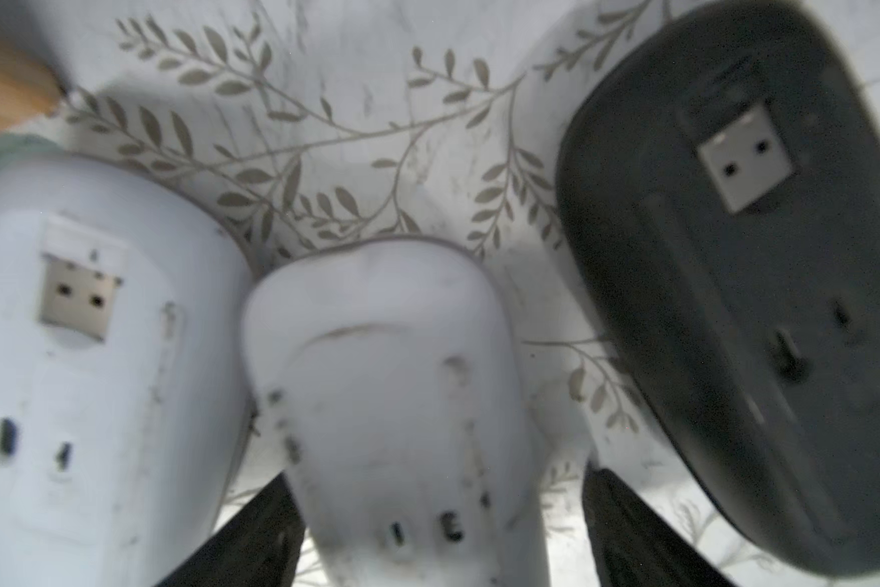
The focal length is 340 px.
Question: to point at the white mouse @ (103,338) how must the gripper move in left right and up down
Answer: left by 3 in, up by 2 in

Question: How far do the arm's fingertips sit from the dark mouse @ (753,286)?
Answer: approx. 3 in

